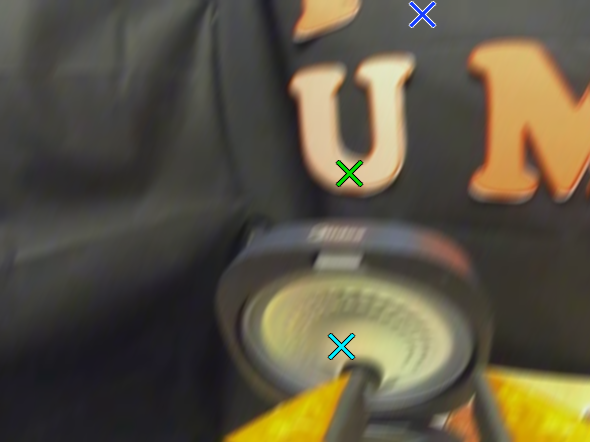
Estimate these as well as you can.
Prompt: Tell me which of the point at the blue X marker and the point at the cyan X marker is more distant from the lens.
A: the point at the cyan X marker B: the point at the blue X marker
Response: B

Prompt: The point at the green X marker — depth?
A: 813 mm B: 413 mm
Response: A

